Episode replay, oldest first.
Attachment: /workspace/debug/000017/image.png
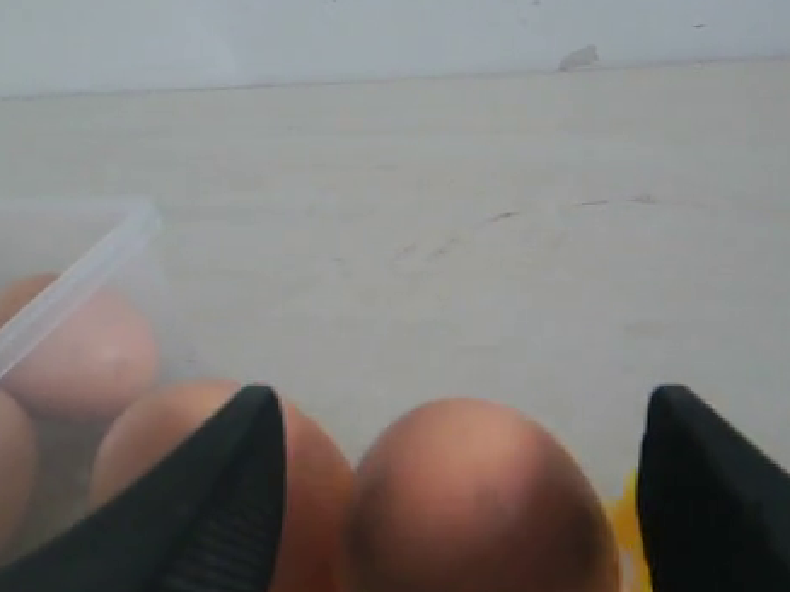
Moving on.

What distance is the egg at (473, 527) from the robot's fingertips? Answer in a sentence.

The fingertips are 16 millimeters from the egg at (473, 527).

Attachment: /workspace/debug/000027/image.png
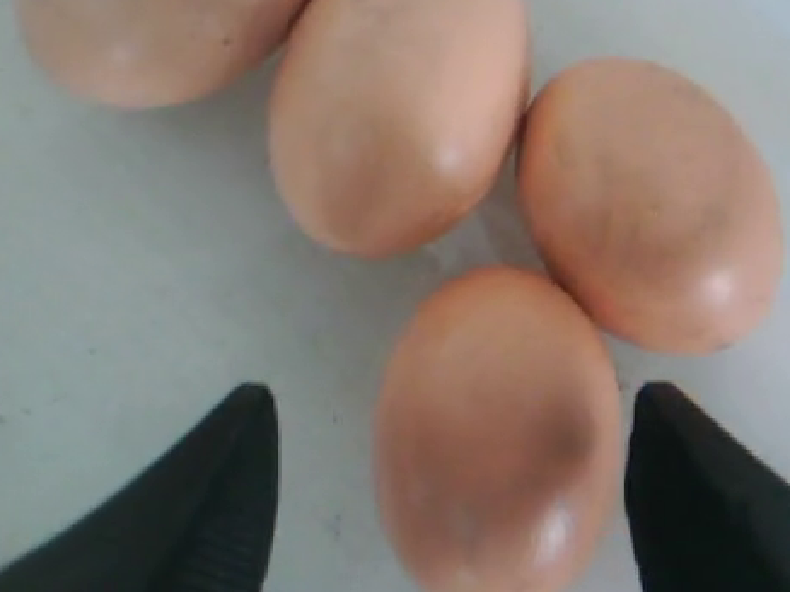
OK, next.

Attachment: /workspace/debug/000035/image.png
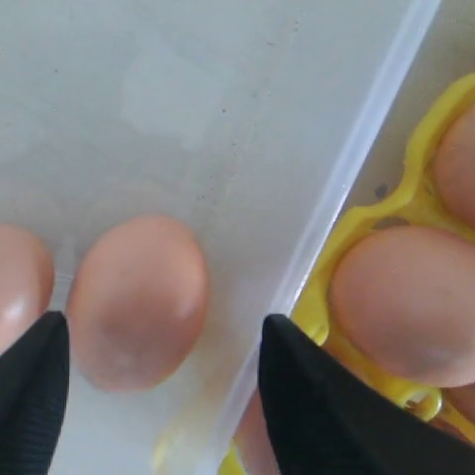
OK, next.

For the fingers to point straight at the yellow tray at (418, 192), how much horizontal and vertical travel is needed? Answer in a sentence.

Correction is 71 millimeters to the right and 30 millimeters up.

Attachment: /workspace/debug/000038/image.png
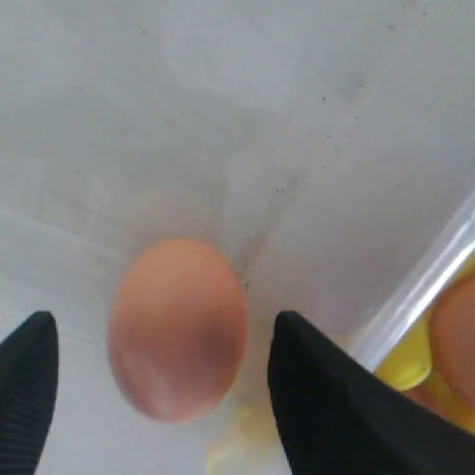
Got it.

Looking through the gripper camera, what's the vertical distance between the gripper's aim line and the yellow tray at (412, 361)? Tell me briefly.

Target offset 9 millimeters down.

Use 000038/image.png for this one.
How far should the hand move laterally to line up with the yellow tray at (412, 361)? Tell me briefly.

Approximately 64 millimeters to the right.

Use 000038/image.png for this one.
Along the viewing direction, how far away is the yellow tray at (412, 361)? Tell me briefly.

130 millimeters, roughly.

